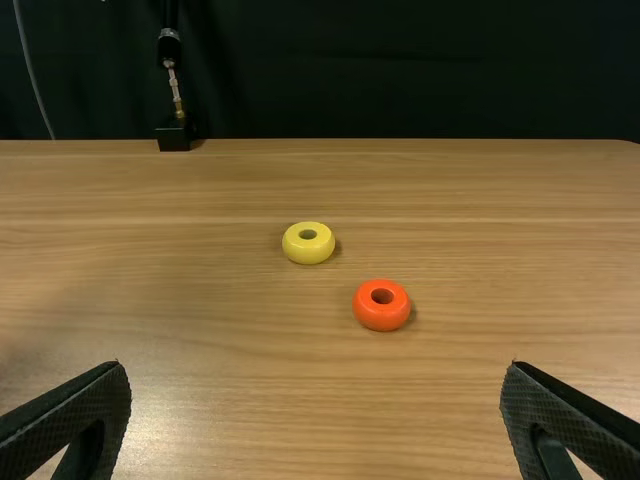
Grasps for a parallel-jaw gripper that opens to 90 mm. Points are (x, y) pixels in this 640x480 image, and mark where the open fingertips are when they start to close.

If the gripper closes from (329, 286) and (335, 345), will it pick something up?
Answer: No

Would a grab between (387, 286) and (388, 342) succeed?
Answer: Yes

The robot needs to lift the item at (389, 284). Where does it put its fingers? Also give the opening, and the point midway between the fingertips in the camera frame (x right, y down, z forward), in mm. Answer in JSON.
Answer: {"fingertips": [[339, 305], [422, 318]], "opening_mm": 64, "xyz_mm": [52, 54, 301]}

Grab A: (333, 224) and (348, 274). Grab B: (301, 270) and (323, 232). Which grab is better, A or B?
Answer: B

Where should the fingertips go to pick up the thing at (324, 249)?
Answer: [[271, 250], [344, 248]]

